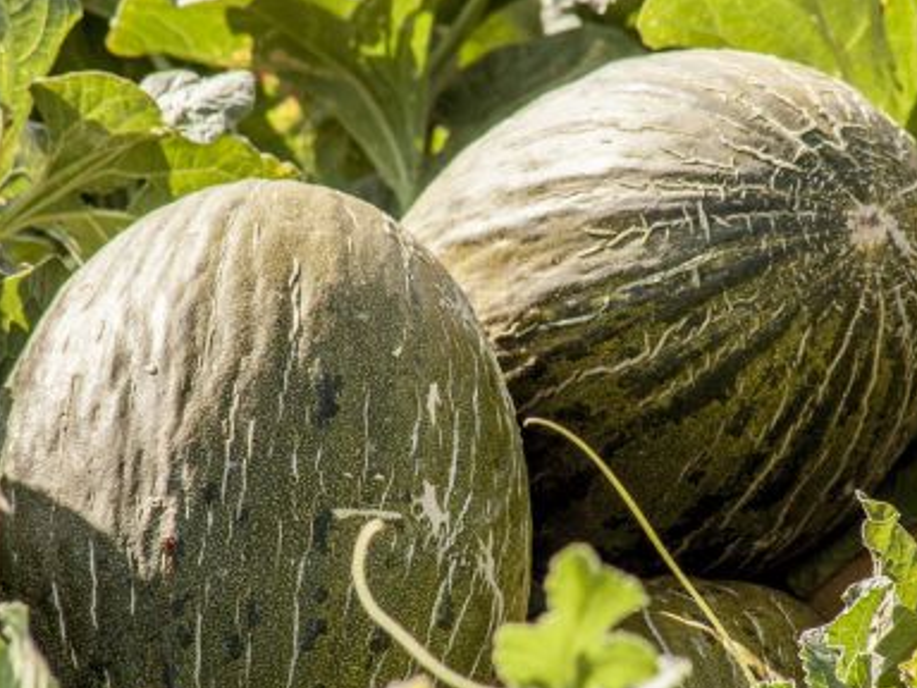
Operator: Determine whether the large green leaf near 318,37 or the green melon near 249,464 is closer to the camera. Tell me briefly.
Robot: It's the green melon.
